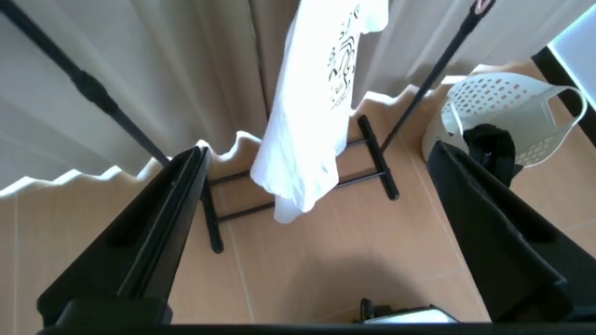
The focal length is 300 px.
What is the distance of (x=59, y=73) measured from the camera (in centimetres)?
74.3

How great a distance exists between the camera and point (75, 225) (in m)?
1.244

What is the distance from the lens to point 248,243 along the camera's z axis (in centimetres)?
121.7

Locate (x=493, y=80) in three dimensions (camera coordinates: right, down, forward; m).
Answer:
(0.746, -0.334, 1.146)

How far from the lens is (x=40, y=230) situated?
1.237m

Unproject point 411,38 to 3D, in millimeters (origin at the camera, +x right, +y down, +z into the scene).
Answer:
(402, -455, 1060)

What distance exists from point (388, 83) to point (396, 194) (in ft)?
1.570

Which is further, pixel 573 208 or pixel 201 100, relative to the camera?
pixel 573 208

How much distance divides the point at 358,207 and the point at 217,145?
63.8 centimetres

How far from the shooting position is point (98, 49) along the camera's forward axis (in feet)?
2.336

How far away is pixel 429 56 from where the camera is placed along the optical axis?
3.848ft

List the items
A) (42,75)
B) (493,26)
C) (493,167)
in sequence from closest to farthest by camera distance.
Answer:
1. (42,75)
2. (493,167)
3. (493,26)

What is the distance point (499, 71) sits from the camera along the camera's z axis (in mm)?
1484

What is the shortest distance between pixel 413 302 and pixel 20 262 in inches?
60.38

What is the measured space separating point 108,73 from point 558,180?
5.648 feet

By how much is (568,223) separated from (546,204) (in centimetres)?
10.6

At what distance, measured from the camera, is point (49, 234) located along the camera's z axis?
48.46 inches

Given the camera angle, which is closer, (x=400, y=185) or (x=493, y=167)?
(x=493, y=167)

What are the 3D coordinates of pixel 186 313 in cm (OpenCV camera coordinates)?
(-40.6, 53.8, 112.5)

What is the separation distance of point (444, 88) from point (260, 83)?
3.174 feet

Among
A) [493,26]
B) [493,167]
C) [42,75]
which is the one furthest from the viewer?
[493,26]

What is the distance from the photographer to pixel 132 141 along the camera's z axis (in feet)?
3.641
